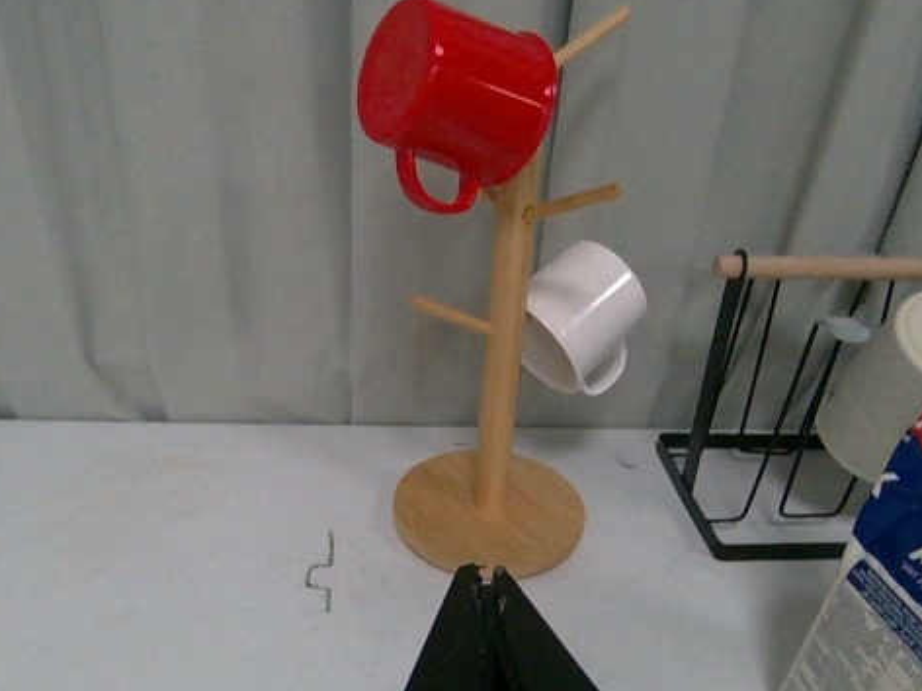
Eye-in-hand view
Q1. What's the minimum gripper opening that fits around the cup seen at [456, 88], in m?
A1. 0.089 m

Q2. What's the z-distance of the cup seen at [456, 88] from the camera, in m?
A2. 0.333 m

